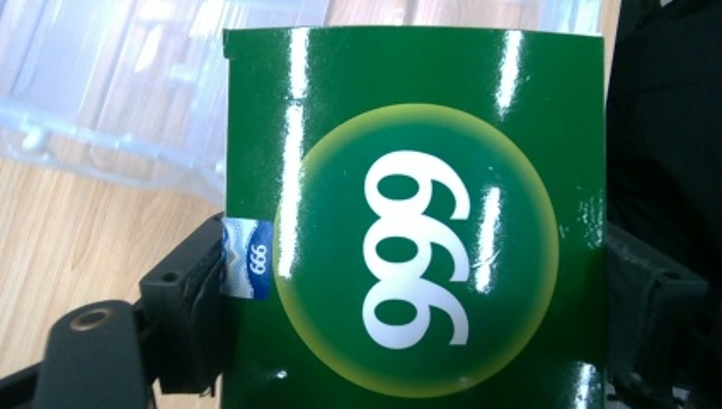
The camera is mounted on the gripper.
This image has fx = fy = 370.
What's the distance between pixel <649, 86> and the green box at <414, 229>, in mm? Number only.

334

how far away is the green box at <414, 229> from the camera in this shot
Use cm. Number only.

7.1

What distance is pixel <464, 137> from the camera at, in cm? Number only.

7.0

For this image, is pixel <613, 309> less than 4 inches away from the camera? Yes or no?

yes

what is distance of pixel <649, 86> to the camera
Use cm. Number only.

29.7

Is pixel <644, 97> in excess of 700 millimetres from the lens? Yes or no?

no

